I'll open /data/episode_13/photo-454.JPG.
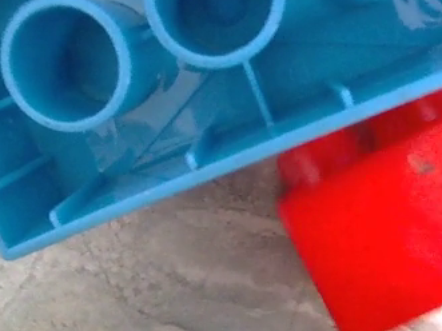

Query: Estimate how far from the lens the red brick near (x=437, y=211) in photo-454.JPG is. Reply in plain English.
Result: 6.0 cm or so.
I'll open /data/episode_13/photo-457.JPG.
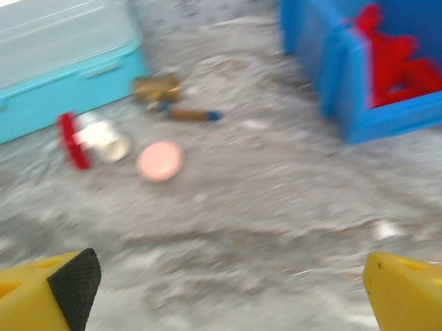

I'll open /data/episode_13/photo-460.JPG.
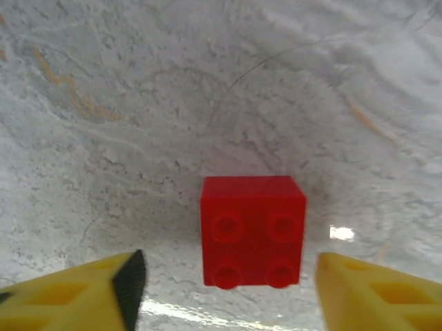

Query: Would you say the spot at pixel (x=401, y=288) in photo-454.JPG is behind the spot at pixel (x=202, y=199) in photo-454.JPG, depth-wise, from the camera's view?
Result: no
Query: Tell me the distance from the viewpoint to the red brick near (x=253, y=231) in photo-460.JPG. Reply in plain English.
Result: I'd say 8.3 cm.
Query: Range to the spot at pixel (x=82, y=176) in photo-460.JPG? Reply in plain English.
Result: Close to 9.7 cm.
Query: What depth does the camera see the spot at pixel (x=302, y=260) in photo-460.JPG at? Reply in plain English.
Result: About 10.7 cm from the camera.
